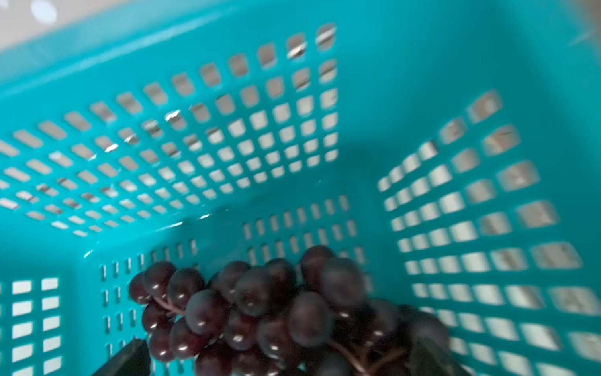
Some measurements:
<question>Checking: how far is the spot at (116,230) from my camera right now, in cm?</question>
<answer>Somewhere near 15.7 centimetres.</answer>
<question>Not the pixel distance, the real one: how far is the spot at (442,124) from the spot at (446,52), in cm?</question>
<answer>It comes to 2.4 centimetres.</answer>
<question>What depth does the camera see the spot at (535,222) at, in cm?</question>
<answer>Around 8.1 centimetres.</answer>
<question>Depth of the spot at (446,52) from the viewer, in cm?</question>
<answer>I'd estimate 9.4 centimetres.</answer>
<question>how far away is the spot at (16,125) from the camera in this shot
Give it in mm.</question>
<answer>Its depth is about 87 millimetres.</answer>
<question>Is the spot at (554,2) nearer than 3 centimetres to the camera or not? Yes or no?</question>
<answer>no</answer>
